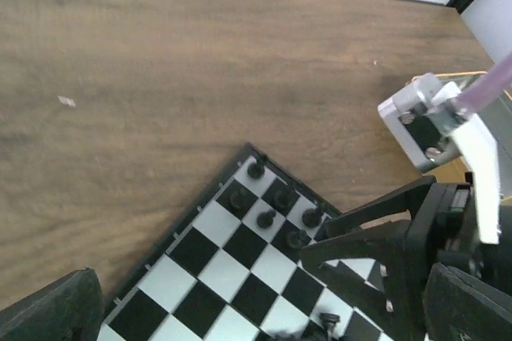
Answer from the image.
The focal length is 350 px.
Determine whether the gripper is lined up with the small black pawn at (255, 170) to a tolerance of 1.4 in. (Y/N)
N.
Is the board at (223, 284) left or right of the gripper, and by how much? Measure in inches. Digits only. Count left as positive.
+1.3
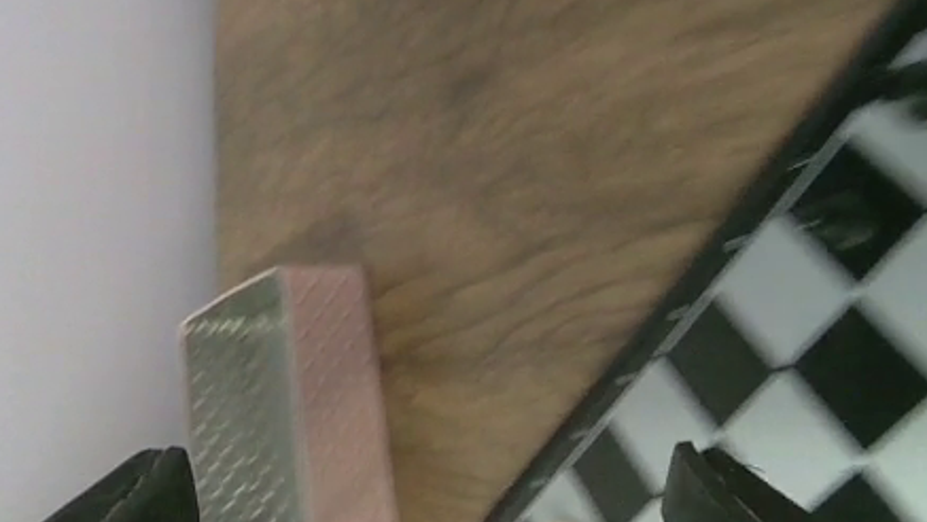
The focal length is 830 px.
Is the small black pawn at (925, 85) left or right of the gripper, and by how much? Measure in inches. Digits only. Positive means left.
-5.0
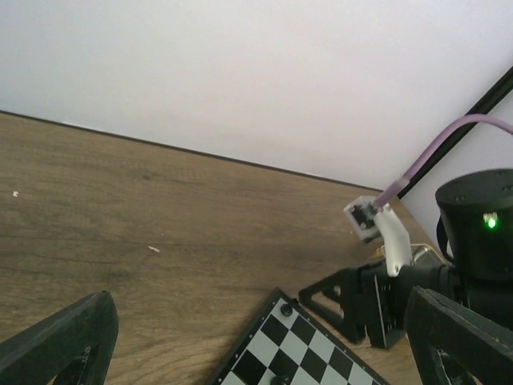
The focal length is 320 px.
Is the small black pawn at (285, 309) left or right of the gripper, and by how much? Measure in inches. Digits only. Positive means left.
-1.4
